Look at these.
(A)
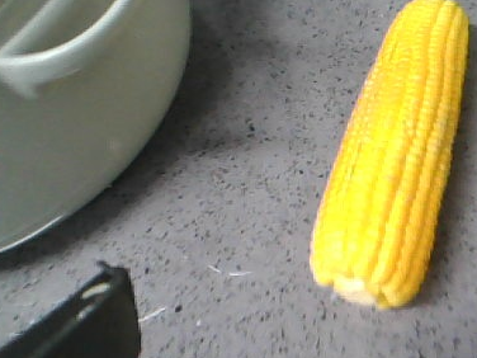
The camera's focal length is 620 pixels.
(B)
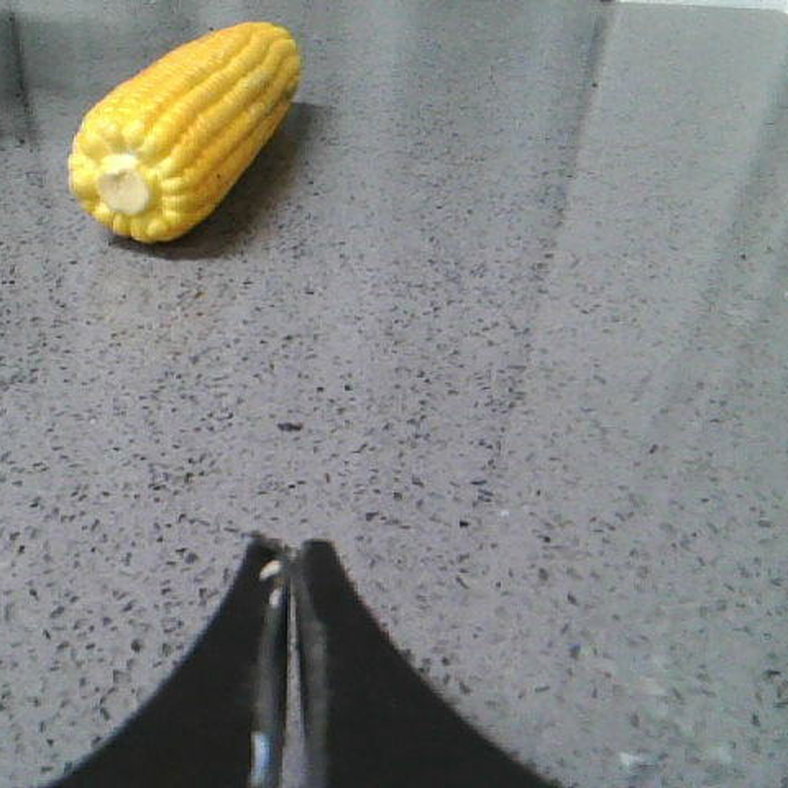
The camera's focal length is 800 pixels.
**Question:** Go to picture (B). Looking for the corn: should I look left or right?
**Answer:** Left

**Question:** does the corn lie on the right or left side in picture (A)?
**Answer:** Right

